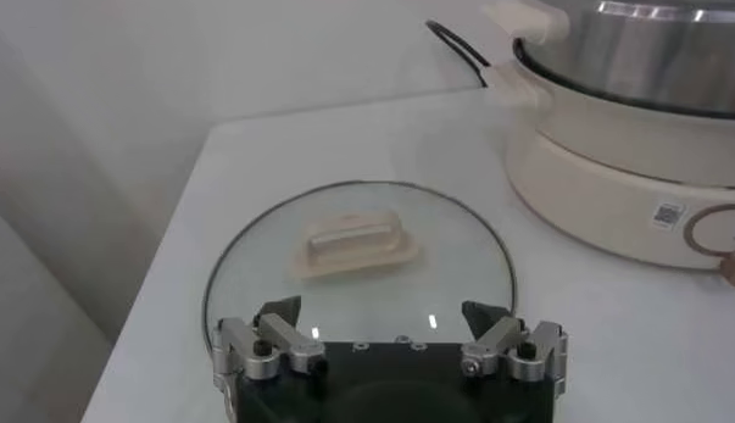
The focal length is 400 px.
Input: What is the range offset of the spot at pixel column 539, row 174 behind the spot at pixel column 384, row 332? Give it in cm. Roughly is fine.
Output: 7 centimetres
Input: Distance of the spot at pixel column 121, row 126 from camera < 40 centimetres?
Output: nope
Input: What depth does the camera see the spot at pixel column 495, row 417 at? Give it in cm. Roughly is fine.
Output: 13 centimetres
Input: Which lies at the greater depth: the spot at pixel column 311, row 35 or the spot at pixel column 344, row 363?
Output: the spot at pixel column 311, row 35
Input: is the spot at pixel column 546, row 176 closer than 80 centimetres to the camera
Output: yep
